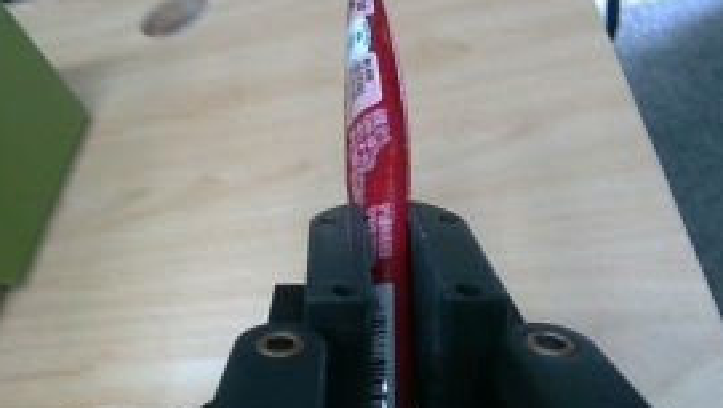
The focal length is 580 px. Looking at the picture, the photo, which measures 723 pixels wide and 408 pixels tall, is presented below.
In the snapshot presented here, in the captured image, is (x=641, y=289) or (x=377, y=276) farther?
(x=641, y=289)

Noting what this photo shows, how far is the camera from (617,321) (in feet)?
0.616

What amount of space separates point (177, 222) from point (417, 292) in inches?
7.77

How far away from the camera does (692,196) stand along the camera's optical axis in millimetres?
910

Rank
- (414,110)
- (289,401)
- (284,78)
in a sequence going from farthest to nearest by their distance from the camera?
1. (284,78)
2. (414,110)
3. (289,401)

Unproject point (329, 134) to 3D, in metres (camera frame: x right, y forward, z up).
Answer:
(-0.016, 0.278, 0.033)

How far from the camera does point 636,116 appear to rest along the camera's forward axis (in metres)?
0.239

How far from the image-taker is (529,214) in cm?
22.2

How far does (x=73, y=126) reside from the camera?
31.9 cm

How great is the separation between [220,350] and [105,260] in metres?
0.085

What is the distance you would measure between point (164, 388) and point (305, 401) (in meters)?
0.170

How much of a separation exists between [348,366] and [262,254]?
6.57 inches

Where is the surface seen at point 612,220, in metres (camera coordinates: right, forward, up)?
(0.089, 0.212, -0.006)

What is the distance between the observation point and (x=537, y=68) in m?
0.272

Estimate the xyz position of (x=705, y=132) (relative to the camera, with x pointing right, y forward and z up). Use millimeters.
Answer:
(556, 980, 116)

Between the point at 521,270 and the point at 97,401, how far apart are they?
167mm

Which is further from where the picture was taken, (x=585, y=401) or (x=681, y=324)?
(x=681, y=324)

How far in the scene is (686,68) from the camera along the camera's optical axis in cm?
107.7

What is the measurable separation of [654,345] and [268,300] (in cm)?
13.4

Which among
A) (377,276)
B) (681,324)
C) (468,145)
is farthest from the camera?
(468,145)

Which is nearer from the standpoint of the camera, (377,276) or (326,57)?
(377,276)

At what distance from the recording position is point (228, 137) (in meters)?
0.296

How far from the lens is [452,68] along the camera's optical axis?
287 millimetres
